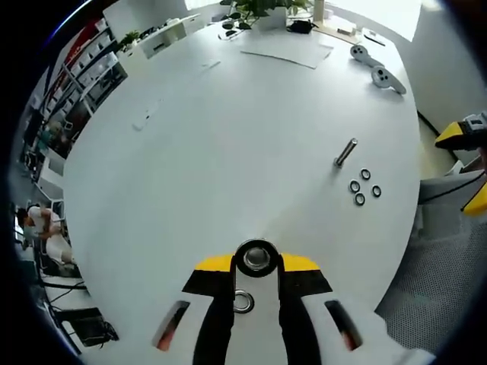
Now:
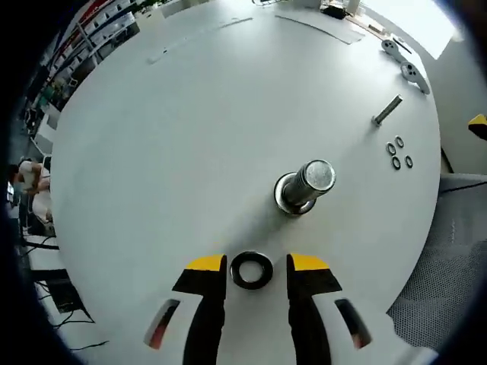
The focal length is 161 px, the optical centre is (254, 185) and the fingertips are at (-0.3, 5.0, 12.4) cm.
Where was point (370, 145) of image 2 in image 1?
[332, 187]
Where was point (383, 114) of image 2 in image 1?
[342, 157]
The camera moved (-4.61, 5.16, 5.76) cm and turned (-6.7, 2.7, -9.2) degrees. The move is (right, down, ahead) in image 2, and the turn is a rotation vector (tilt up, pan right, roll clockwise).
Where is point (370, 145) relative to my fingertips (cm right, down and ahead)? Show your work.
In image 1: (332, 187)
Lens distortion: too large to triangulate
Depth ≈ 15.6 cm
Right of the camera ≈ 14.2 cm
Down from the camera ≈ -4.8 cm
From the fingertips = (right, down, depth) - fingertips = (14.2, -4.8, 15.6) - (-0.3, 5.0, 12.4) = (14.5, -9.8, 3.2) cm
Would the fingertips close on that exact spot? no
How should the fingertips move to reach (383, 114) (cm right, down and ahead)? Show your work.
In image 1: (342, 157)
Lens distortion: too large to triangulate
Depth ≈ 14.2 cm
Right of the camera ≈ 16.7 cm
Down from the camera ≈ -9.1 cm
From the fingertips = (right, down, depth) - fingertips = (16.7, -9.1, 14.2) - (-0.3, 5.0, 12.4) = (17.0, -14.1, 1.8) cm
Would the fingertips close on that exact spot? no
